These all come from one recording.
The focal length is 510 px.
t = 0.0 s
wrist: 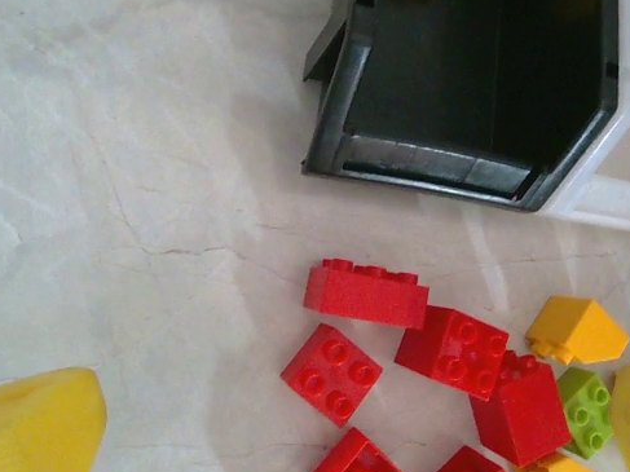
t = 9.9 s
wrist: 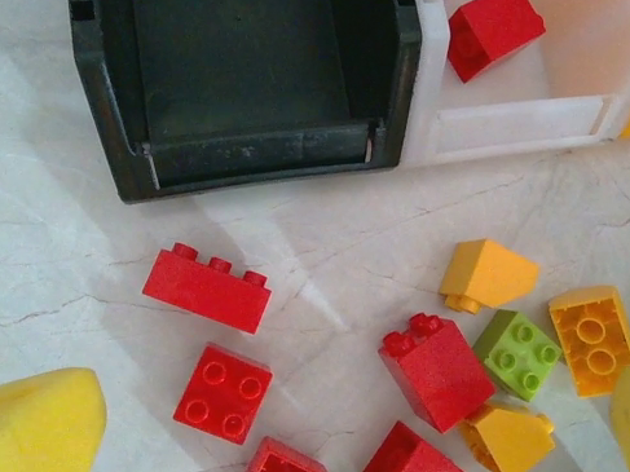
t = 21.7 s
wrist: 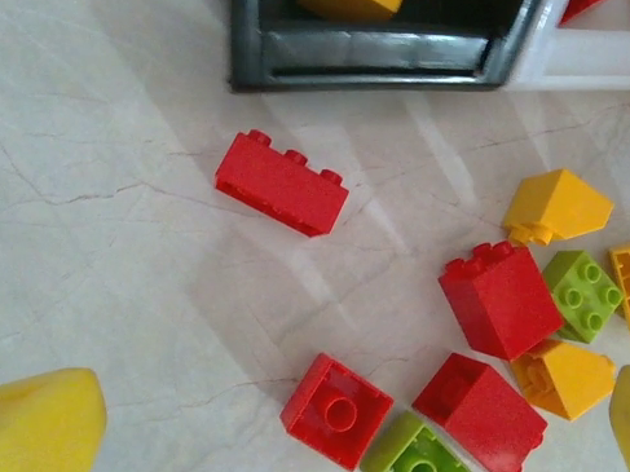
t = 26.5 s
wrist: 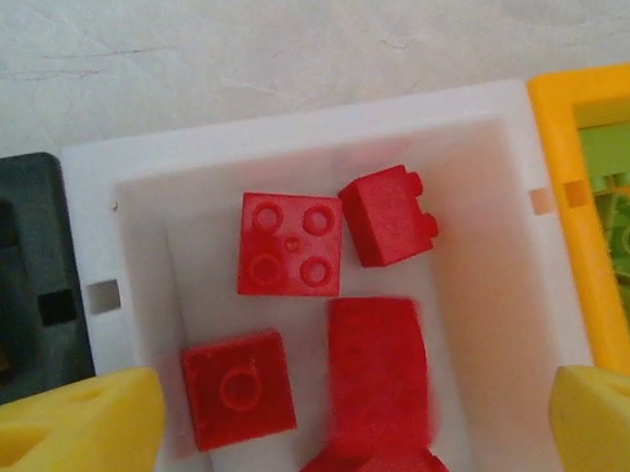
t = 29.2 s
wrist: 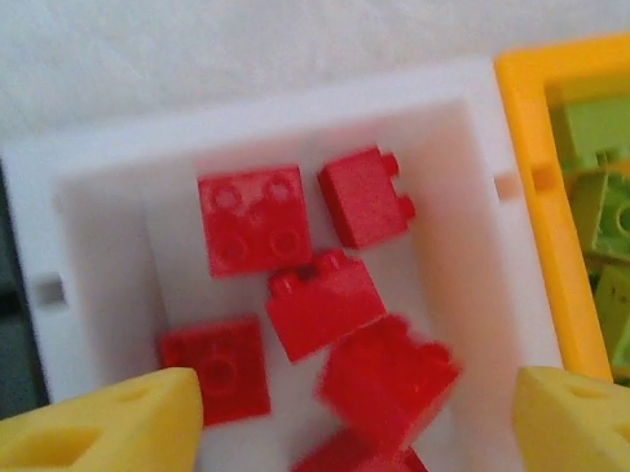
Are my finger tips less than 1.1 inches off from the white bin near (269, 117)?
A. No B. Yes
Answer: A
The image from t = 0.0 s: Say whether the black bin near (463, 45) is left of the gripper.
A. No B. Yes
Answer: A
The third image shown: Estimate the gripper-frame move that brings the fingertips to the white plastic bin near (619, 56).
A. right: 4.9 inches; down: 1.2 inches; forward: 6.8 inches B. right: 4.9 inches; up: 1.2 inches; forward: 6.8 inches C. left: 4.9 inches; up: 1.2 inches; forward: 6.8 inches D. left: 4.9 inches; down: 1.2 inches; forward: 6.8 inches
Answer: B
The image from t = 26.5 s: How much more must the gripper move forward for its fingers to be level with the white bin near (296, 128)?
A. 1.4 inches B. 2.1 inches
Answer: B
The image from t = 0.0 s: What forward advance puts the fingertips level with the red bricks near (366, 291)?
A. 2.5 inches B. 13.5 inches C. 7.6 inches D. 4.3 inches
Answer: D
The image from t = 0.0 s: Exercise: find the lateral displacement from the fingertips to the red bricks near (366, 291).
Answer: Right: 0.2 inches
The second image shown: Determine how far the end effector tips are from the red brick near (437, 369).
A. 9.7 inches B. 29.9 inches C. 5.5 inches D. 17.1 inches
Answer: C
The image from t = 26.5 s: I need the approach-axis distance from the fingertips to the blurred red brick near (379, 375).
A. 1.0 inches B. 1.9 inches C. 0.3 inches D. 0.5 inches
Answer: B
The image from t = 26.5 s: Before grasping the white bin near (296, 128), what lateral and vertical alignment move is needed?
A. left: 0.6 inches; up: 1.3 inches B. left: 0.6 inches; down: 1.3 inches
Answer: A
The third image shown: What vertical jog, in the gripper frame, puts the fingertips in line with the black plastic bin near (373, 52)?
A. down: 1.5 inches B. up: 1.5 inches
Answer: B
